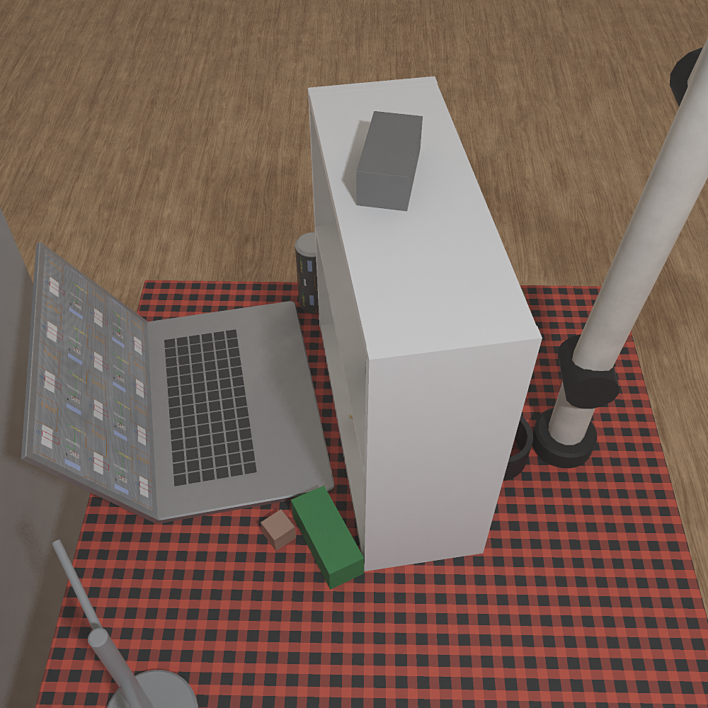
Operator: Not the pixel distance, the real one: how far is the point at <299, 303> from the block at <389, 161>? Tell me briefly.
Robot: ~525 millimetres
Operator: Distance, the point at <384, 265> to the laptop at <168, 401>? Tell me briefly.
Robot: My estimate is 525 millimetres.
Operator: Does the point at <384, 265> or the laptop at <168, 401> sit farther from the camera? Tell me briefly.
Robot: That's the laptop at <168, 401>.
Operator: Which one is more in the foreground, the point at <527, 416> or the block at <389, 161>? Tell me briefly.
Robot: That's the block at <389, 161>.
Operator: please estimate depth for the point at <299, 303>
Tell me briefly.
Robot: About 1303 millimetres from the camera.
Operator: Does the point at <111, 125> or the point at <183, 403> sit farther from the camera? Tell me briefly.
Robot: The point at <111, 125> is the farther one.
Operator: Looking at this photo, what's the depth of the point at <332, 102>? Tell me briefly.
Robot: That's 945 millimetres.
